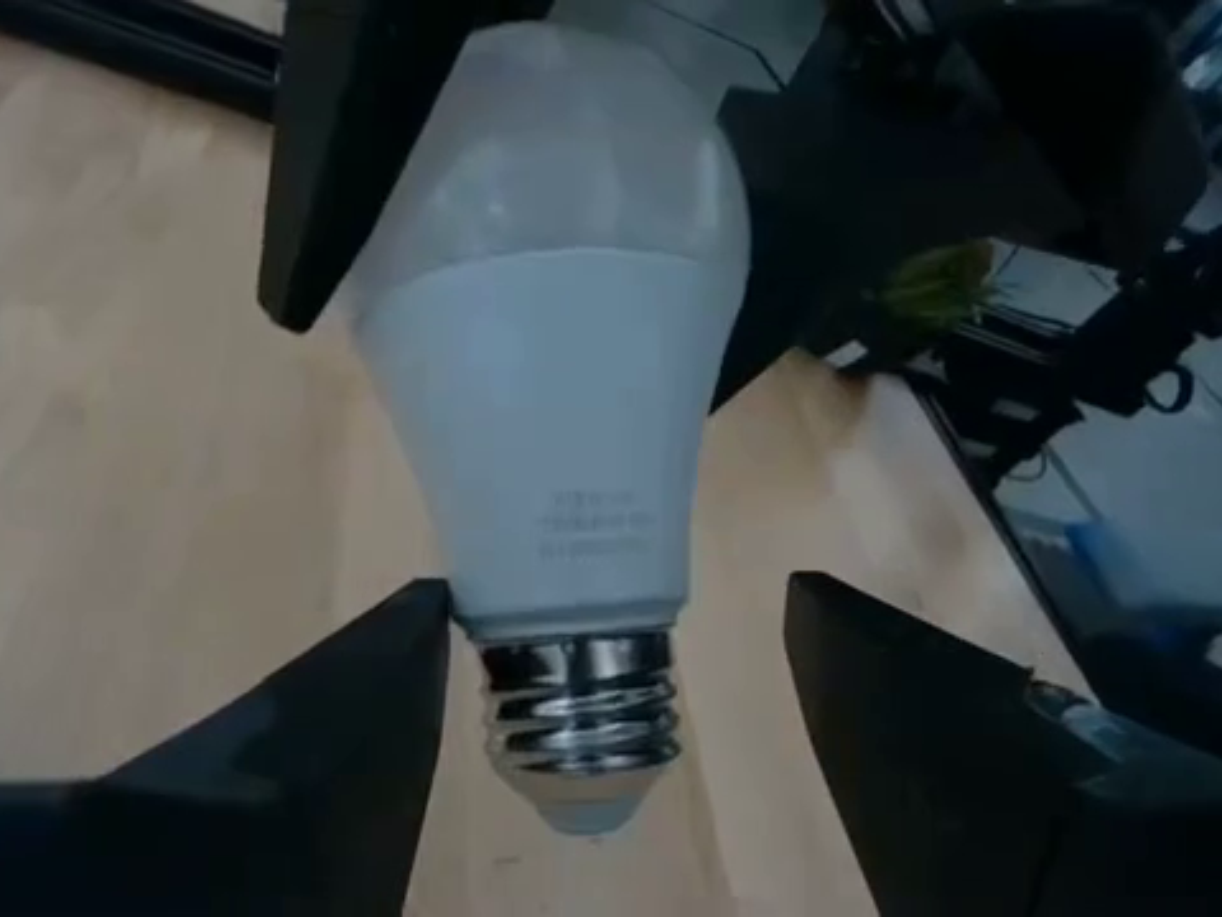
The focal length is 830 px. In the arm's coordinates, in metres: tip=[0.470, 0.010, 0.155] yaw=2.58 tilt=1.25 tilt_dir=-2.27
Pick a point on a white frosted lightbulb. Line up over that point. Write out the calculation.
White frosted lightbulb: at (548, 383)
Where the gripper would land: (616, 609)
Gap right in the image ≈ -0.020 m
Gap up in the image ≈ 0.009 m
Image right, in the arm's axes = (cos(yaw), sin(yaw)) = (cos(2.58), sin(2.58)) = (-0.846, 0.533)
Image up, in the arm's axes = (-sin(yaw), cos(yaw)) = (-0.533, -0.846)
Move = gap right × image right + gap up × image up = -0.020 × (-0.846, 0.533) + 0.009 × (-0.533, -0.846) = (0.012, -0.018) m
New position = tip + move = (0.470, 0.010) + (0.012, -0.018) = (0.482, -0.008) m
Length of the move = √(0.012² + (-0.018)²) = 0.022 m
Lined up before moving (within 0.02 m)? 0.022 ≥ 0.02, so no
